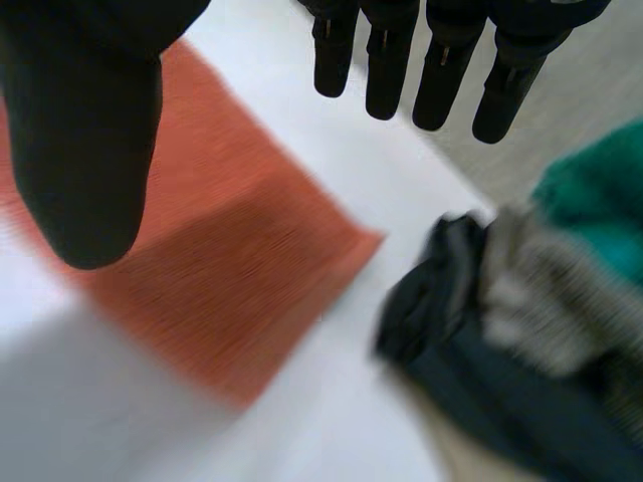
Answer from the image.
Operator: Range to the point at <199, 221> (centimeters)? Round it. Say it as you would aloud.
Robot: Twenty-four centimetres
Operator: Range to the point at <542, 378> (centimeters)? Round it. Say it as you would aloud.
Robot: Twenty-two centimetres
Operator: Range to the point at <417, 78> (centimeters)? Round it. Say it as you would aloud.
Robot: Sixty centimetres
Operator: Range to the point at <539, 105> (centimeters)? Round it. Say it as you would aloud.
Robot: Fifty-four centimetres
